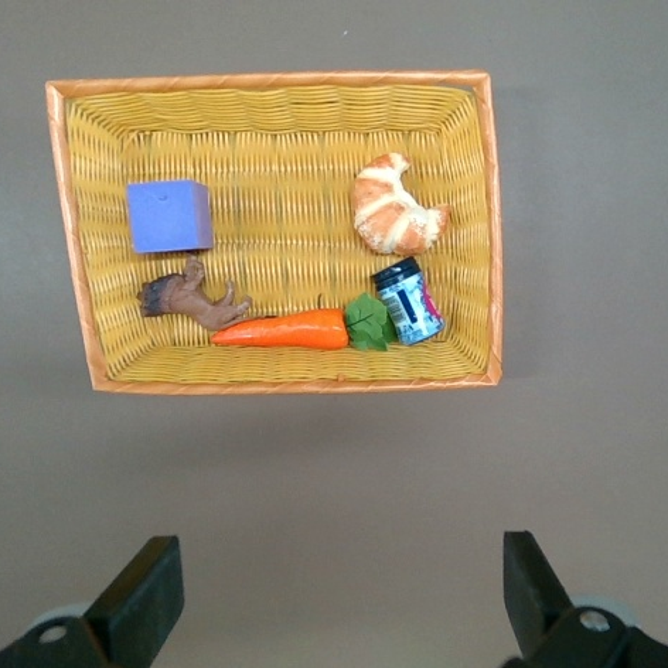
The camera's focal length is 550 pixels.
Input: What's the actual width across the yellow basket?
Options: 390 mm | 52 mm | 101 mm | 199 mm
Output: 390 mm
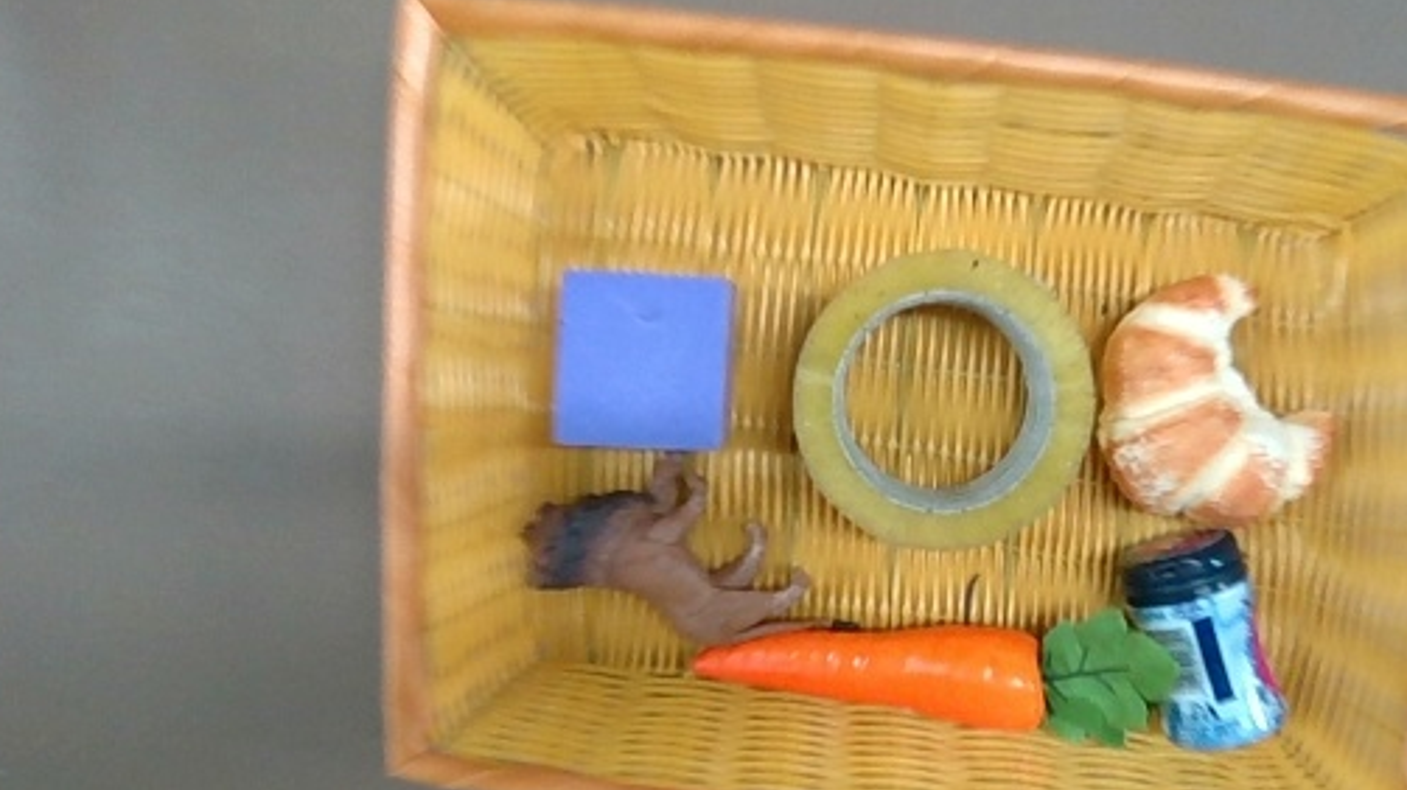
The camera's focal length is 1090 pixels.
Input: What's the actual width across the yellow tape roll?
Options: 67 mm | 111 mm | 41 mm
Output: 111 mm
